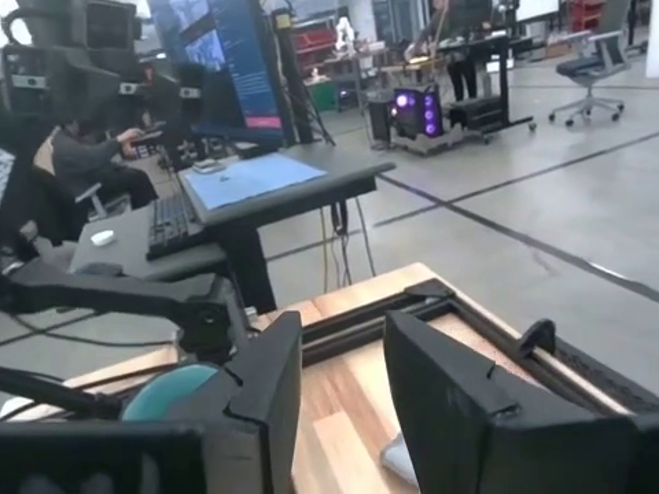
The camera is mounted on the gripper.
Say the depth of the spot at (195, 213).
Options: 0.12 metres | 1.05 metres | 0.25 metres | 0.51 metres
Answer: 1.05 metres
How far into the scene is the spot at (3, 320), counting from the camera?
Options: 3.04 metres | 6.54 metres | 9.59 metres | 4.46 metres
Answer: 3.04 metres
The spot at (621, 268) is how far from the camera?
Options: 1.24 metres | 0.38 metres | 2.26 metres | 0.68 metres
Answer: 2.26 metres
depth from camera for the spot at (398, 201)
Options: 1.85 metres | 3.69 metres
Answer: 3.69 metres
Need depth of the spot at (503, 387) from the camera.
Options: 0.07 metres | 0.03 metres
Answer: 0.07 metres
